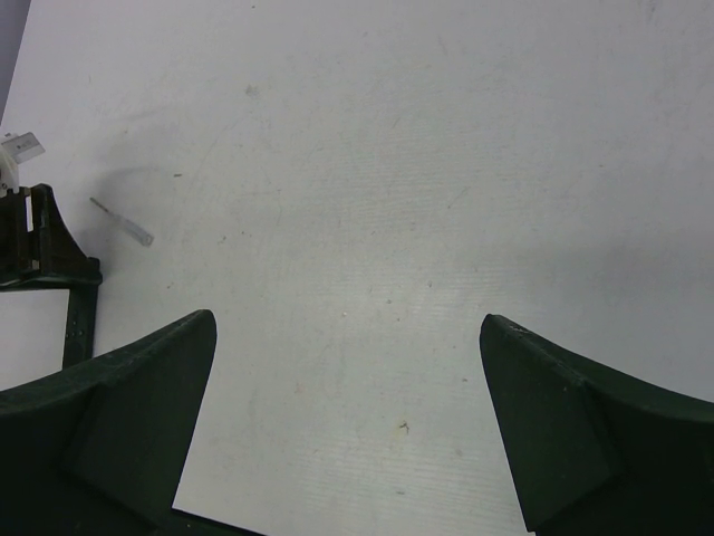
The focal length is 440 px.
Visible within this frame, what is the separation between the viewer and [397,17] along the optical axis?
0.435 meters

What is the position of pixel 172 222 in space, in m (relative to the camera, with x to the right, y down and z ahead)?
(-0.206, -0.049, 0.494)

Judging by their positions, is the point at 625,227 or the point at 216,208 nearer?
the point at 625,227

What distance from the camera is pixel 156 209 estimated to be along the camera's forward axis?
508 millimetres

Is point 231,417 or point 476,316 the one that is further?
point 231,417

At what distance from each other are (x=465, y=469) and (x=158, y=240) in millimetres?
393

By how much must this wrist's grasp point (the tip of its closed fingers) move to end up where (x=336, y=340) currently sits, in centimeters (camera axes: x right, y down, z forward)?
(-1.3, 4.6, 23.9)

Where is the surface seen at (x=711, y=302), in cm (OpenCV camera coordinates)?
(23.8, 2.4, 29.0)

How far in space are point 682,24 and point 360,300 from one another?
0.331 m

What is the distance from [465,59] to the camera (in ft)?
1.302

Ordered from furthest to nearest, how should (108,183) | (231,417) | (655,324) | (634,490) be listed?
(108,183) > (231,417) > (655,324) > (634,490)

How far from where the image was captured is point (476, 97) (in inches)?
15.17

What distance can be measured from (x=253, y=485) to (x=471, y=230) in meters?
0.293

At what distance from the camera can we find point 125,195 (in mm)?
532

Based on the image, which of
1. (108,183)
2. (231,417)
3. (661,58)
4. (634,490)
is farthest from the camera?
(108,183)

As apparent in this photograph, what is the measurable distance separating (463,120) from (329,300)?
0.199m

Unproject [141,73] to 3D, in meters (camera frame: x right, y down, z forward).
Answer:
(-0.281, -0.254, 0.572)

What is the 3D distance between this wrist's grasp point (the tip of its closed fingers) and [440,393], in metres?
0.223

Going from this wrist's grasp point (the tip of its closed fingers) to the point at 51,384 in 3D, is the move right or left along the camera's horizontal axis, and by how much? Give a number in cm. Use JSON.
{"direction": "left", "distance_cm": 5.5}

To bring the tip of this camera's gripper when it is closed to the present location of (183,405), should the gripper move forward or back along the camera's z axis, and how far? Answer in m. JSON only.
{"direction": "back", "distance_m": 0.029}

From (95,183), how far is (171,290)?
0.208 m

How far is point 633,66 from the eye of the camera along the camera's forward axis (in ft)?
1.117

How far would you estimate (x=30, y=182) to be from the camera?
61.6 cm

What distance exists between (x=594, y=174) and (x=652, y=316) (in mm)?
113

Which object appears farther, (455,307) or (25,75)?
(25,75)

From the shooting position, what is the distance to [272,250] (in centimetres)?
43.4

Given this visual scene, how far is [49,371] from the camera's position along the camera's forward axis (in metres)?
0.521
